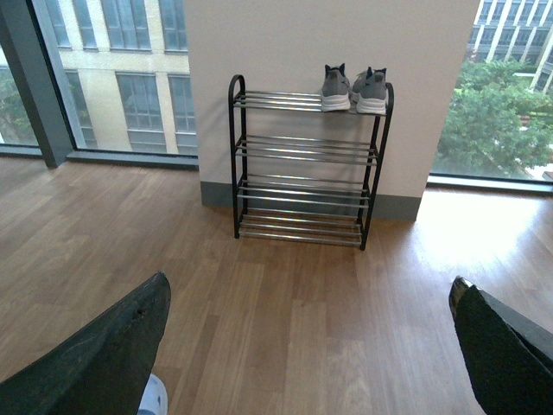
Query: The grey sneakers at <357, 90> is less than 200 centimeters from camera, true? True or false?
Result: true
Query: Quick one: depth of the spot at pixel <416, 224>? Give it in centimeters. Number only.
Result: 129.2
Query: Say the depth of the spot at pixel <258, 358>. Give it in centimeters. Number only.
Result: 79.8
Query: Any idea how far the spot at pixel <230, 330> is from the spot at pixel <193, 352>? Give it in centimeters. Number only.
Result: 10.0
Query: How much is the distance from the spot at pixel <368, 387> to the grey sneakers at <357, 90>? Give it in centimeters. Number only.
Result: 77.6
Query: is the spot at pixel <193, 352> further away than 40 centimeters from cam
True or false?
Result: true
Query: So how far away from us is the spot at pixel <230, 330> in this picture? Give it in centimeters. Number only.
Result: 85.9
